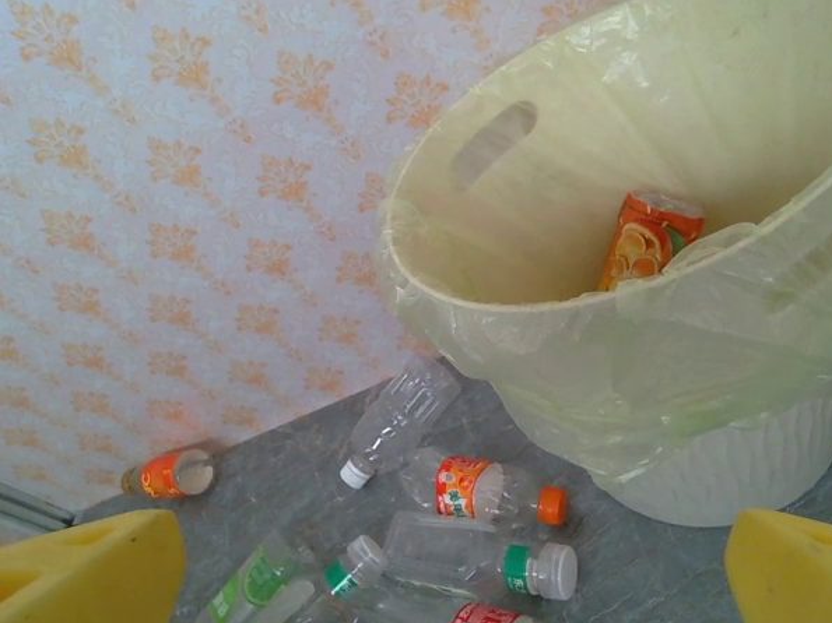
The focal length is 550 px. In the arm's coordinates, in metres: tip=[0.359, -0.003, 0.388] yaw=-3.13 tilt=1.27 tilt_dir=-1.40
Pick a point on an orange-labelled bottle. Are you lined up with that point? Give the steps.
Orange-labelled bottle: at (646, 240)
Where the gripper would land if lowered vertically: below the picture
Gap right in the picture ≈ 0.055 m
Gap up in the picture ≈ 0.301 m
Picture right, in the arm's axes = (cos(yaw), sin(yaw)) = (cos(-3.13), sin(-3.13)) = (-1.000, -0.012)
Picture up, in the arm's axes = (-sin(yaw), cos(yaw)) = (0.012, -1.000)
Move = gap right × picture right + gap up × picture up = 0.055 × (-1.000, -0.012) + 0.301 × (0.012, -1.000) = (-0.051, -0.302) m
Goal = tip + move = (0.359, -0.003) + (-0.051, -0.302) = (0.308, -0.305) m
Length of the move = √((-0.051)² + (-0.302)²) = 0.306 m
Lined up (within 0.02 m)? 0.306 ≥ 0.02, so no
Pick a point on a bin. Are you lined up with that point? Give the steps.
Bin: at (727, 461)
Where the gripper would land if lowered vertically: below the picture
Gap right in the picture ≈ 0.050 m
Gap up in the picture ≈ 0.123 m
Picture right, in the arm's axes = (cos(yaw), sin(yaw)) = (cos(-3.13), sin(-3.13)) = (-1.000, -0.012)
Picture up, in the arm's axes = (-sin(yaw), cos(yaw)) = (0.012, -1.000)
Move = gap right × picture right + gap up × picture up = 0.050 × (-1.000, -0.012) + 0.123 × (0.012, -1.000) = (-0.049, -0.124) m
Goal = tip + move = (0.359, -0.003) + (-0.049, -0.124) = (0.310, -0.127) m
Length of the move = √((-0.049)² + (-0.124)²) = 0.133 m
Lined up (within 0.02 m)? 0.133 ≥ 0.02, so no
